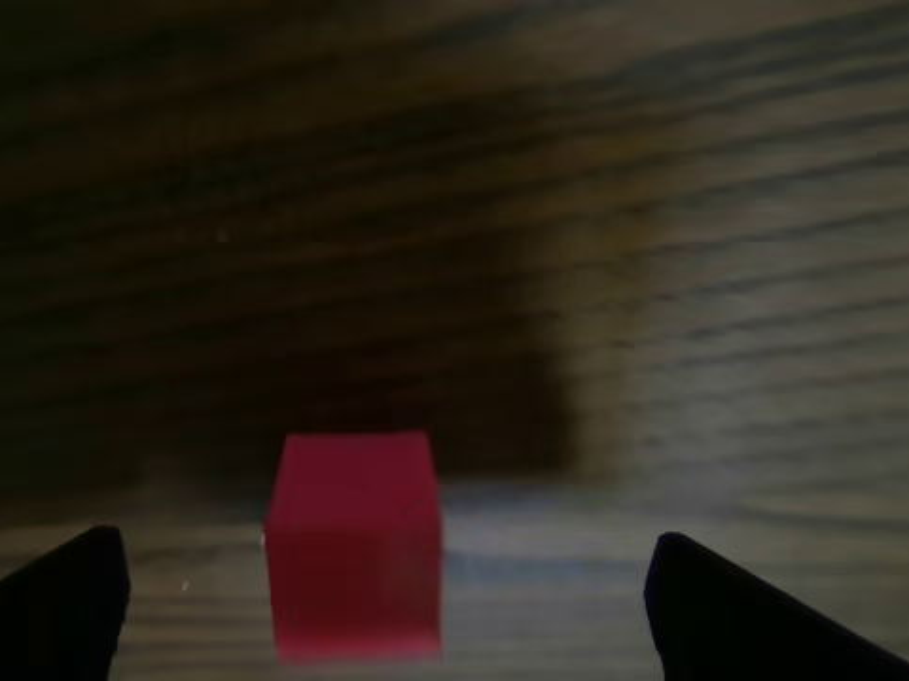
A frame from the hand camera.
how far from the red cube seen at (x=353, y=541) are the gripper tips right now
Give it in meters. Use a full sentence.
The gap from the gripper tips to the red cube seen at (x=353, y=541) is around 0.012 meters.
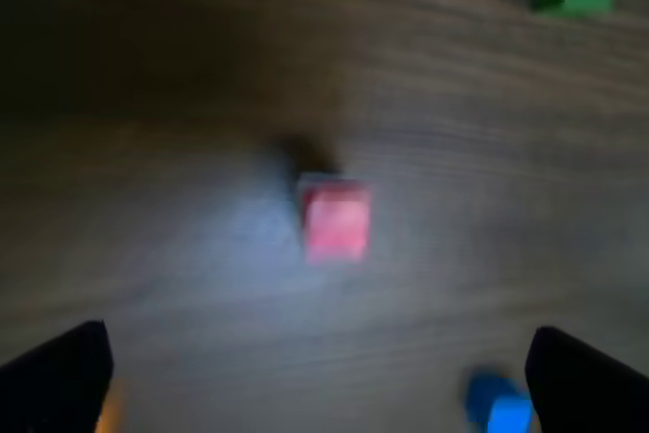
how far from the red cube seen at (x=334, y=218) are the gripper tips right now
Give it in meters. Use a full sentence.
The gap from the gripper tips to the red cube seen at (x=334, y=218) is around 0.100 meters.
